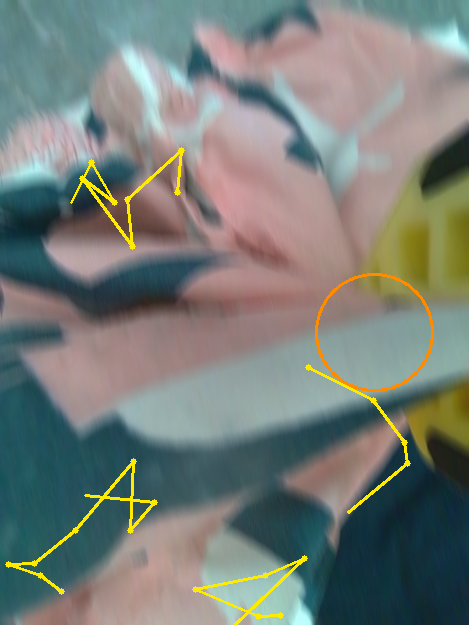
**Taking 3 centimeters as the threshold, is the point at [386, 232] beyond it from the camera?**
yes

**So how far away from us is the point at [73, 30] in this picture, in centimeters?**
24.0

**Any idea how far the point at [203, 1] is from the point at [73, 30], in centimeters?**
8.4

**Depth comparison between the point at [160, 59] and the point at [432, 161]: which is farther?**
point at [160, 59]

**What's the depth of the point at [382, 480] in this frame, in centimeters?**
26.8

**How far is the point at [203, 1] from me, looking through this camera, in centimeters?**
23.1

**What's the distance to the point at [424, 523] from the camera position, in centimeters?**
26.9

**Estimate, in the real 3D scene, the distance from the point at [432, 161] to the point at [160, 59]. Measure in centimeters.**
24.0

